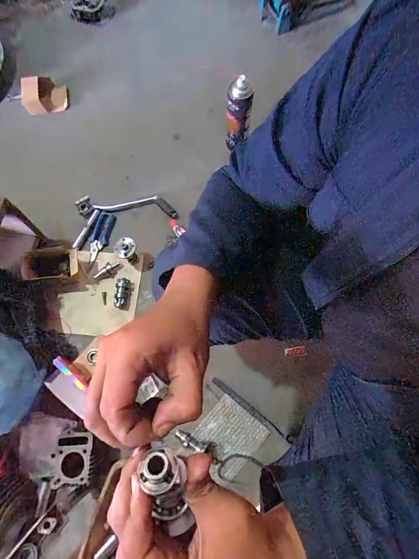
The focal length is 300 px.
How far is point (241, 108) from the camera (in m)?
0.777
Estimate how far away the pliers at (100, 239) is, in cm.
85.2
